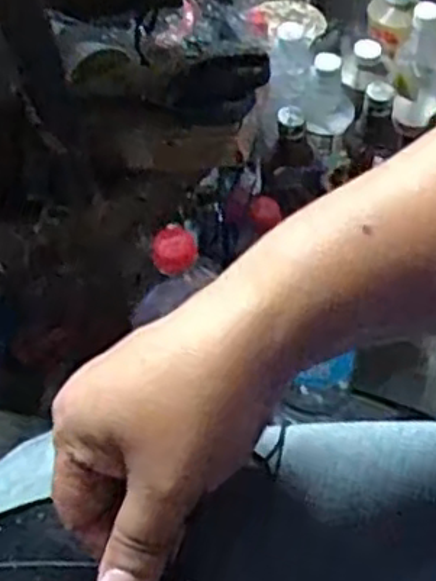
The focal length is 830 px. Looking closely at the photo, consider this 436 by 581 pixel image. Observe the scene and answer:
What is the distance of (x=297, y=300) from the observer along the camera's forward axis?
0.277 meters

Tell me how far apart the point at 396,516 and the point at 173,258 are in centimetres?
30.7

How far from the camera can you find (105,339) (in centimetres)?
84.3

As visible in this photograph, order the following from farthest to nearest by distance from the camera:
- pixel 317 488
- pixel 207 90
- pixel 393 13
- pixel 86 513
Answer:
pixel 393 13 > pixel 207 90 > pixel 317 488 > pixel 86 513

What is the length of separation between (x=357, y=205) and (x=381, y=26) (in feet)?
2.578

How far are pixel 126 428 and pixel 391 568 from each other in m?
0.122

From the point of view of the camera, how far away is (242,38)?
0.727 metres

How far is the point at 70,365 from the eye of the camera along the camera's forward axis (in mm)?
845

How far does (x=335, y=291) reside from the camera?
27.8 cm

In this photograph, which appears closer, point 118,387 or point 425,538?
point 118,387

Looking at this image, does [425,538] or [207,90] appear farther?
[207,90]

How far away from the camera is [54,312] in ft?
2.735

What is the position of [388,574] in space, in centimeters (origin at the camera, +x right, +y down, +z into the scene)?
(6.6, 10.9, 32.5)

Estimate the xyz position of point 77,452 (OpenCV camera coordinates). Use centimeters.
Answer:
(-4.9, 5.7, 30.4)

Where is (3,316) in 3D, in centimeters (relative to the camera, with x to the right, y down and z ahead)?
(-20.8, 2.4, 83.3)

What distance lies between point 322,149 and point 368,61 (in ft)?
0.405

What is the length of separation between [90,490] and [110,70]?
0.458 meters

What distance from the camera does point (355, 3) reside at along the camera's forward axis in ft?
4.075

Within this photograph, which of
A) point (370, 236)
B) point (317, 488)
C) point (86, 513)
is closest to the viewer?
point (370, 236)

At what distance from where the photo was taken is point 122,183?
64.5cm

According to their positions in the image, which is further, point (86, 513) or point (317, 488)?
point (317, 488)

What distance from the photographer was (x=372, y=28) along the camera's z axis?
997 millimetres

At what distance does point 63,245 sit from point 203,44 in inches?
8.44
